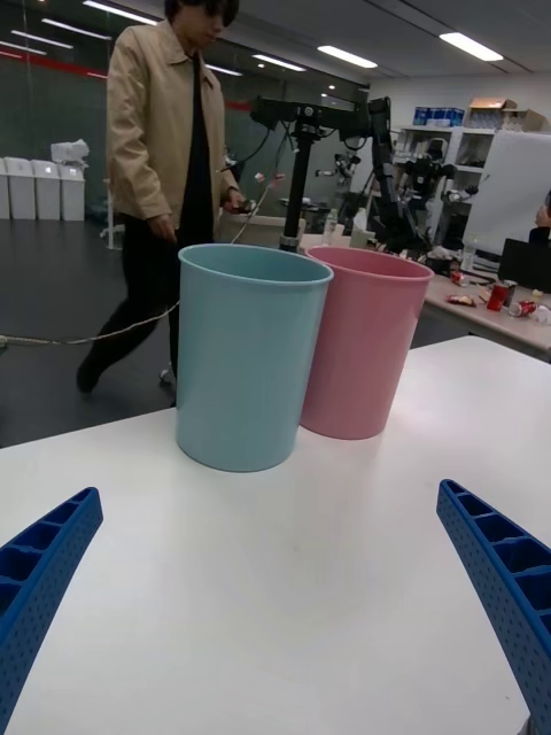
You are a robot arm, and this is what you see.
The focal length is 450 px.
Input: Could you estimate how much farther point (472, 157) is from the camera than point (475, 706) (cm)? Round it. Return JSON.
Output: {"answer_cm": 640}
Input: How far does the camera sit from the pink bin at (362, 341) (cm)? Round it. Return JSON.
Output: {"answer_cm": 53}
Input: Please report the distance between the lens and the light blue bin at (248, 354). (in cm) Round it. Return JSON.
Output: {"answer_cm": 44}
